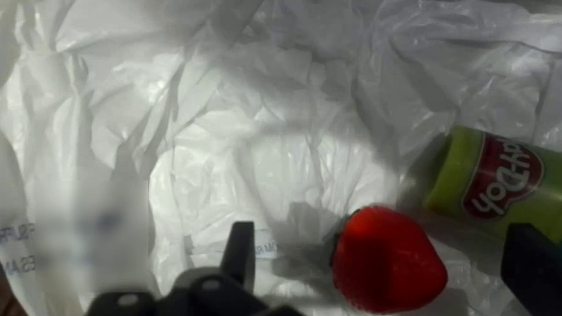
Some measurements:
Question: For the tub at <520, 181> to come late in a sideways sweep across the picture, which side should the sweep start on, left or right?
Answer: left

Question: If this picture were projected onto a screen, which side would the tub at <520, 181> be on for the audience in front: left or right?
Answer: right

